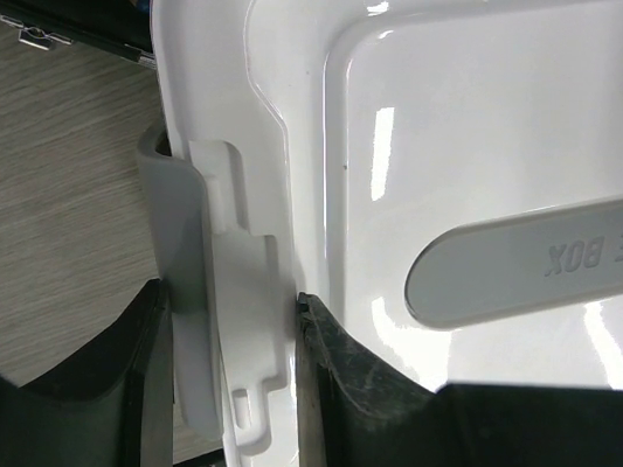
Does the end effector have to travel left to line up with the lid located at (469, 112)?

Nope.

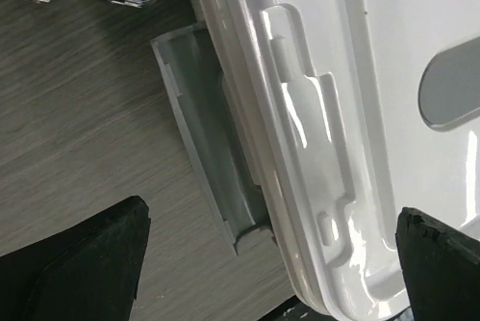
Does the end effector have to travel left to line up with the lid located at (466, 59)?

Nope.

